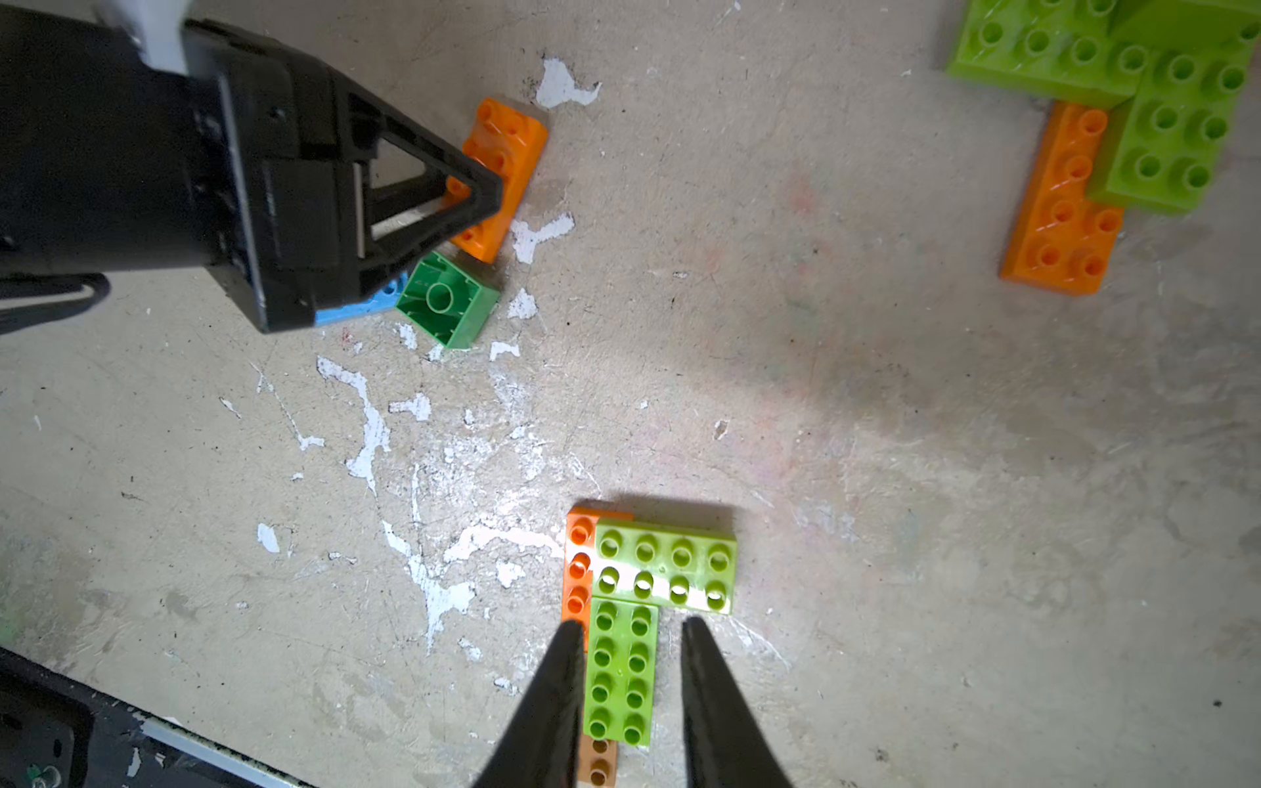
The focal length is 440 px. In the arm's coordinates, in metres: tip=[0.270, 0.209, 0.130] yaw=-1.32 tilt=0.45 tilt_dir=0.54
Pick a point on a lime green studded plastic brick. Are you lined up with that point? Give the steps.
Lime green studded plastic brick: pixel (619, 652)
Spot straight below the gripper: (665, 496)
Error right in the picture ~ -0.020 m
Error up in the picture ~ -0.065 m
Picture right, in the arm's axes = (cos(yaw), sin(yaw)) = (cos(-1.32), sin(-1.32)) = (0.248, -0.969)
Picture up, in the arm's axes = (-sin(yaw), cos(yaw)) = (0.969, 0.248)
Move = error right * picture right + error up * picture up = -0.020 * (0.248, -0.969) + (-0.065) * (0.969, 0.248) = (-0.068, 0.003) m
New position = tip + move = (0.270, 0.209) + (-0.068, 0.003) = (0.202, 0.212) m
Distance to move = sqrt((-0.068)**2 + 0.003**2) = 0.068 m
Lined up (within 0.02 m)? 0.068 >= 0.02, so no
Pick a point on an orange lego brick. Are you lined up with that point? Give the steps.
Orange lego brick: pixel (1066, 228)
Spot straight below the gripper: (665, 496)
Error right in the picture ~ 0.159 m
Error up in the picture ~ 0.109 m
Picture right, in the arm's axes = (cos(yaw), sin(yaw)) = (cos(-1.32), sin(-1.32)) = (0.248, -0.969)
Picture up, in the arm's axes = (-sin(yaw), cos(yaw)) = (0.969, 0.248)
Move = error right * picture right + error up * picture up = 0.159 * (0.248, -0.969) + 0.109 * (0.969, 0.248) = (0.145, -0.127) m
New position = tip + move = (0.270, 0.209) + (0.145, -0.127) = (0.415, 0.082) m
Distance to move = sqrt(0.145**2 + (-0.127)**2) = 0.193 m
Lined up (within 0.02 m)? 0.193 >= 0.02, so no
